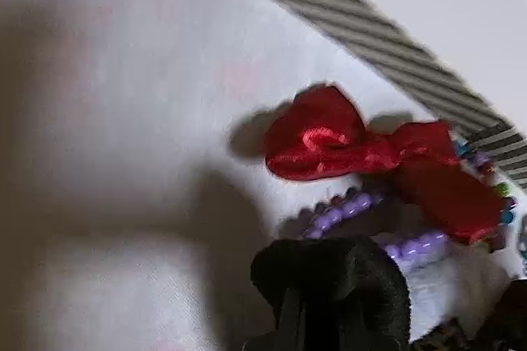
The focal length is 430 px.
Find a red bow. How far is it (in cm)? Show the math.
Pixel: (320, 137)
Endpoints: (276, 118), (503, 200)
Size in the image = √((503 − 276)² + (200 − 118)²) = 241 px
Physical size ≈ 10.8 cm
Depth = focal length × physical size / size in the image = 430 × 10.8 / 241 = 19.3 cm
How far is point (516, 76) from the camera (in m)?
0.290
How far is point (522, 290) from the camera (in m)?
0.226
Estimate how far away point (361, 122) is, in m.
0.197
